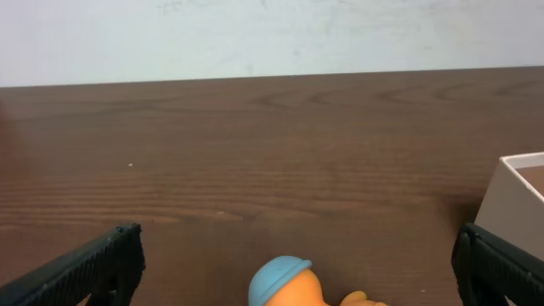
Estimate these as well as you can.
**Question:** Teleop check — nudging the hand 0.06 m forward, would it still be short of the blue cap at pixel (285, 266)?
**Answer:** Yes

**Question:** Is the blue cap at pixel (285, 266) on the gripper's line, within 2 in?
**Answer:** No

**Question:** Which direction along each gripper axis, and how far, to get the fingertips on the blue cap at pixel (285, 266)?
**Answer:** Left 0.005 m, down 0.107 m, forward 0.082 m

